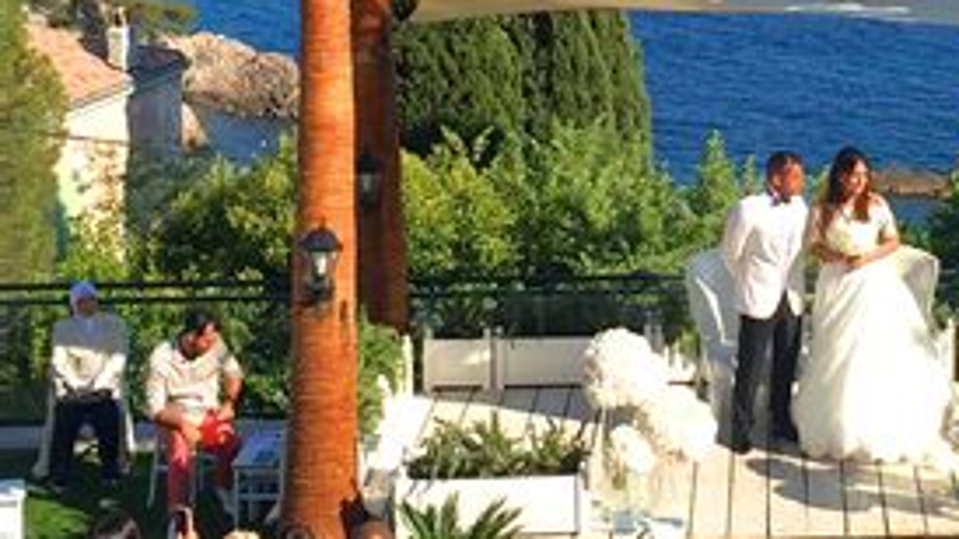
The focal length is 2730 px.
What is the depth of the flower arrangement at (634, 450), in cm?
1190.6
